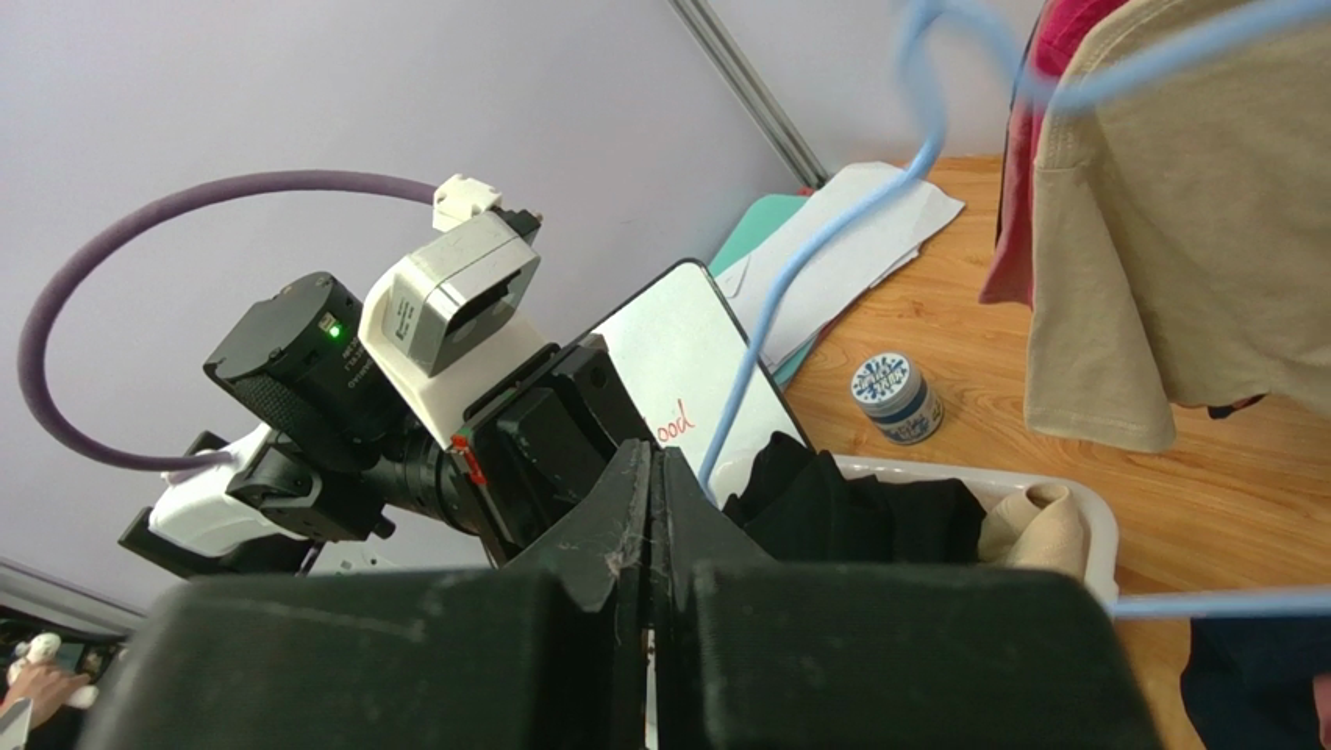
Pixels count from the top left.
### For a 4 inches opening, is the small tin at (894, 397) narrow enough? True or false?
True.

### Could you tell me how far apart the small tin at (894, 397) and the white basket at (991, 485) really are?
They're about 6.6 inches apart.

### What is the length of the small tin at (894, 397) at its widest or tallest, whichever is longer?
Estimated 3.6 inches.

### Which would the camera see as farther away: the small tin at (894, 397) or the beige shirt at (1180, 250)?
My answer is the small tin.

